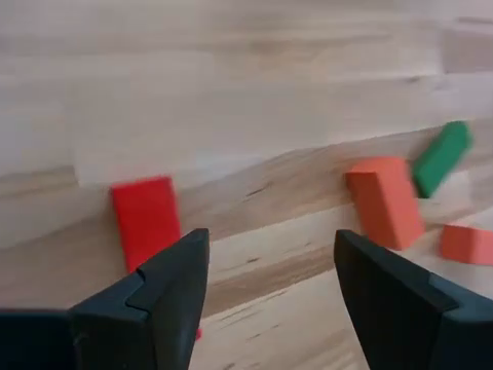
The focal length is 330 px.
Operator: To move the red block at x=144, y=198 onto the spot of the orange block at x=379, y=181 by the shortest path, which way does it go in the image, right or left?
A) right
B) left
Robot: A
Operator: After img = np.fliplr(img), which side of the red block at x=144, y=198 is the green block at x=435, y=163 on, right or left?
A) right
B) left
Robot: B
Operator: Nudging the orange block at x=379, y=181 so it sits further from the image's vertical centre line means moving it which way, right or left?
A) left
B) right
Robot: B
